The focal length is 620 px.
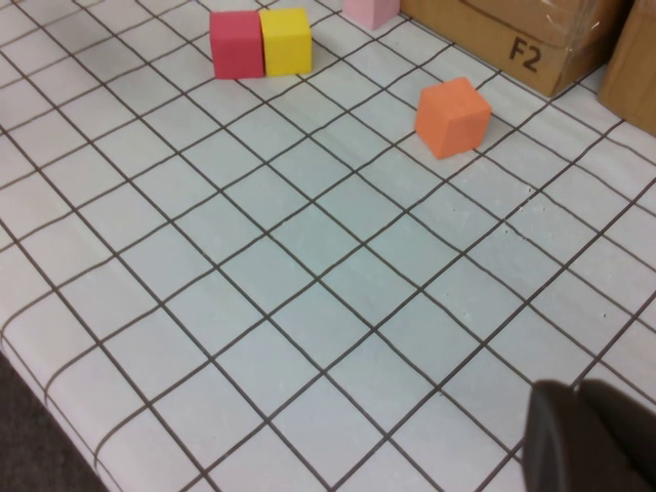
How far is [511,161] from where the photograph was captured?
44.3 centimetres

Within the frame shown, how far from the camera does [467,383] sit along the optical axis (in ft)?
1.124

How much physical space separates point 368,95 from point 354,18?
9.7 cm

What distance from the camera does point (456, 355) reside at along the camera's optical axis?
0.353 meters

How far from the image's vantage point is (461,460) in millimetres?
318

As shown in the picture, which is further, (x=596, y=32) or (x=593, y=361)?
(x=596, y=32)

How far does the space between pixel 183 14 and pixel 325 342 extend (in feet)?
1.091

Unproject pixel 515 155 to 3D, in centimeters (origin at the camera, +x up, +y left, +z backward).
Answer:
(7.5, -13.5, -44.7)

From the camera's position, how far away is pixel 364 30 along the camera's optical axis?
529 mm

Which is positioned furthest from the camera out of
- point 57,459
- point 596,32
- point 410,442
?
point 57,459

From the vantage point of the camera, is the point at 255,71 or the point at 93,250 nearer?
the point at 93,250

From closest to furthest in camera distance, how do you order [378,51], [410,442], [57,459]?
[410,442] → [378,51] → [57,459]

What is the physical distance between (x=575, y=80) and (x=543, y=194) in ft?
0.420

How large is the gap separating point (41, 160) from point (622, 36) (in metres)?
0.410

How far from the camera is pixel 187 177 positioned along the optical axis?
425mm

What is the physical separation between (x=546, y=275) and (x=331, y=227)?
0.138 m

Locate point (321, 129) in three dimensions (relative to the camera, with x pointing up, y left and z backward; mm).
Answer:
(95, 3, -456)

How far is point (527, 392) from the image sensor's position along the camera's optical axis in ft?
1.118

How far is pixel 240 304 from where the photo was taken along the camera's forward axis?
0.367 meters

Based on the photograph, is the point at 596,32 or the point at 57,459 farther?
the point at 57,459

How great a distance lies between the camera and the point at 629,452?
0.089 m

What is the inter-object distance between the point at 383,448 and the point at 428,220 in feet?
0.512

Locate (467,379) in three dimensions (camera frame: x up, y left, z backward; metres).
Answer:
(-0.066, -0.078, -0.344)
